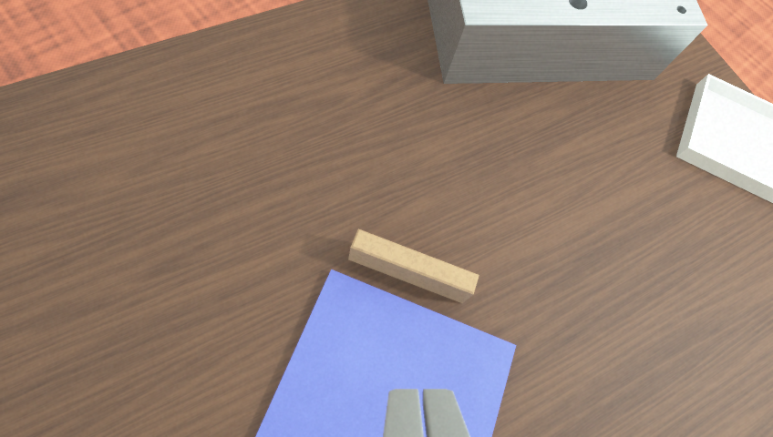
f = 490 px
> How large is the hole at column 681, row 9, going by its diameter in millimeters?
Approx. 5 millimetres.
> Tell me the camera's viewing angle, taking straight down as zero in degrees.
Approx. 23°.
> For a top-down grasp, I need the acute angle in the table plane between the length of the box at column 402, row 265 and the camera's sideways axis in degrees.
Approx. 20°.
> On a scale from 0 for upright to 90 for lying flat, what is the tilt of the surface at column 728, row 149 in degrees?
Approx. 90°.
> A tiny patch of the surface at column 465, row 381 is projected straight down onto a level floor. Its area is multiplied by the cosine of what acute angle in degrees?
Approx. 0°.
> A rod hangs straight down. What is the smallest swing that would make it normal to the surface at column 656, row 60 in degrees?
Approx. 90°.
